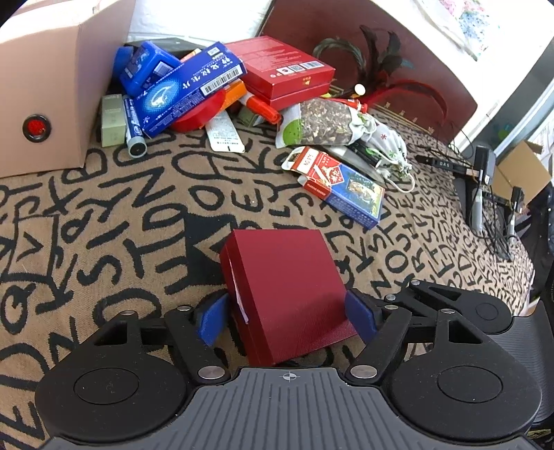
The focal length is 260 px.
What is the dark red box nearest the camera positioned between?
It is between the two fingers of the black gripper.
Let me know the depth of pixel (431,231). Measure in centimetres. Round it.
around 35 centimeters
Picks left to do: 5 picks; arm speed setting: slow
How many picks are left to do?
5 picks
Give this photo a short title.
Gripper at a dark red box
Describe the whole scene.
A black gripper reaches over a surface covered with a black and tan swirl pattern, with a dark red box between its fingers. Behind it is a clutter of small boxes, packets and other items, with a large pale box at the left. A dark brown panel and some black cables are at the upper right.
